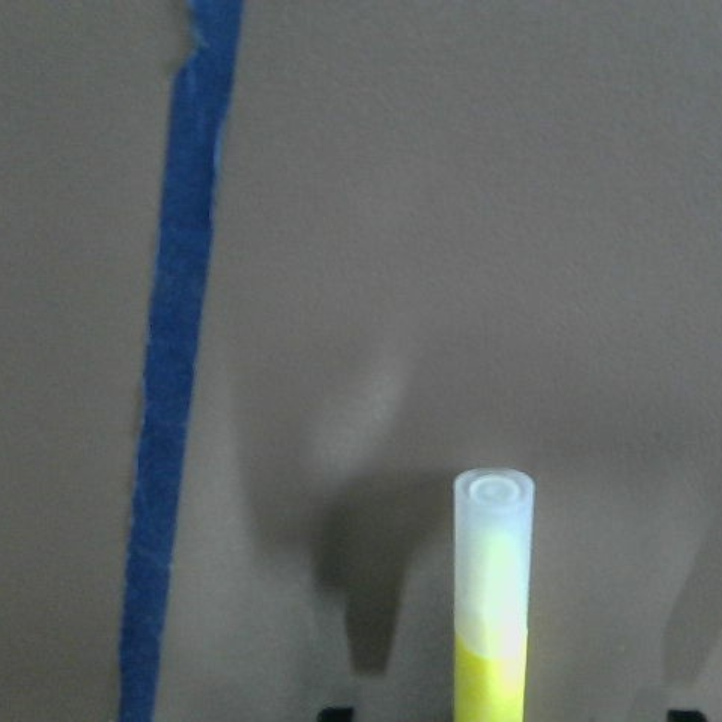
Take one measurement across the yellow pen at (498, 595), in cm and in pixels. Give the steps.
Real size ~ 1.5 cm
Opposite edges: (455, 595), (528, 595)
Size in pixels = 528 - 455 = 73 px
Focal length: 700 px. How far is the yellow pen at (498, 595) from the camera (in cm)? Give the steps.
Depth = focal length * real size / size in pixels = 700 * 1.5 / 73 = 14.4 cm
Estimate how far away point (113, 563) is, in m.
0.155
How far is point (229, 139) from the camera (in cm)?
12.1
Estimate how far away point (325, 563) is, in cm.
15.3
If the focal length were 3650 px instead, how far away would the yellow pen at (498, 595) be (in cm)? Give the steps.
Depth = focal length * real size / size in pixels = 3650 * 1.5 / 73 = 75.0 cm
